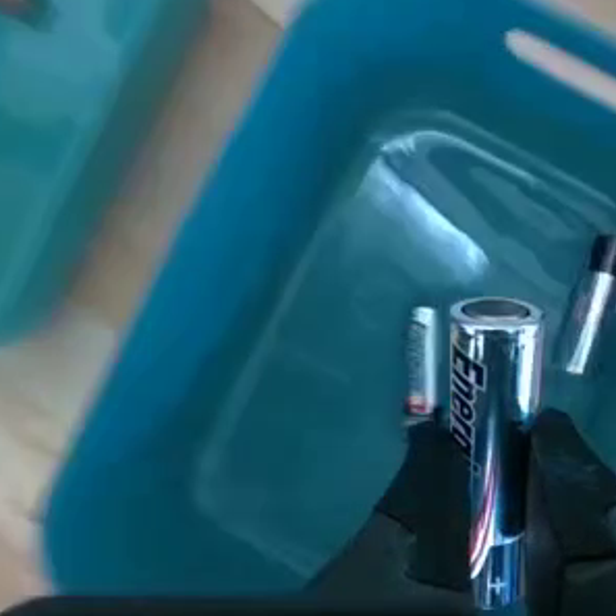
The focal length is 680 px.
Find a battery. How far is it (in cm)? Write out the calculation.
Location: (496, 326)
Edges: (491, 608), (497, 297)
Size in pixels = √((497 - 491)² + (608 - 297)²) = 311 px
Physical size ≈ 4.4 cm
Distance from the camera = focal length × physical size / size in pixels = 680 × 4.4 / 311 = 9.6 cm
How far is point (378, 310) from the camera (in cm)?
25.1
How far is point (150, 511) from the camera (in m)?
0.23
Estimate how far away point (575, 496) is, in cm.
7.7
